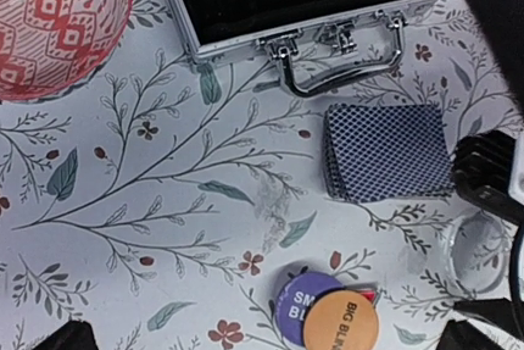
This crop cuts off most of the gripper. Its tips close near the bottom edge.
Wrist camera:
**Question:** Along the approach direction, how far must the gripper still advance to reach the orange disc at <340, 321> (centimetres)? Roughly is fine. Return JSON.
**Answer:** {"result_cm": 10}

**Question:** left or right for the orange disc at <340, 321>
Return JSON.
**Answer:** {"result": "right"}

